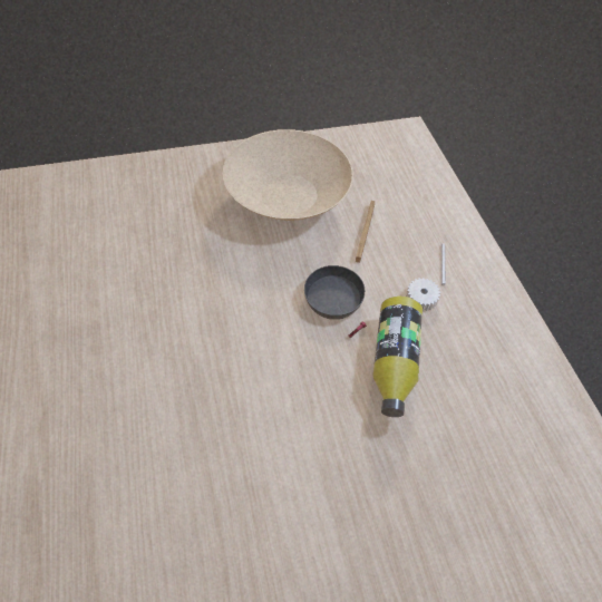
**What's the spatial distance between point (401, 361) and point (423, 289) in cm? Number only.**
16.7

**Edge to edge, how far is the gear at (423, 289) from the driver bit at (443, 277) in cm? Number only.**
1.7

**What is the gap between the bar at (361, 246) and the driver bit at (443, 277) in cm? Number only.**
12.5

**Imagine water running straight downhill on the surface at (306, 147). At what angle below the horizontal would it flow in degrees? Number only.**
44

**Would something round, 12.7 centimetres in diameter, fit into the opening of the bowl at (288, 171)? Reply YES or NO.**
YES

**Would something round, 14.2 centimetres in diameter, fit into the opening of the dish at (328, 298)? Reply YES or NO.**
NO

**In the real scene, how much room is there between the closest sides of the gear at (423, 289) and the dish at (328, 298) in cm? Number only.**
6.7

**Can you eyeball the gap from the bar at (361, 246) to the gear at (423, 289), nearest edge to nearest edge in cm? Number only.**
9.0

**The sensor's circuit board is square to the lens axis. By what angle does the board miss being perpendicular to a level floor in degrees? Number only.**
56

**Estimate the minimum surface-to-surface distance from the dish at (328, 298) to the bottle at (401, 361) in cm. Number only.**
2.9

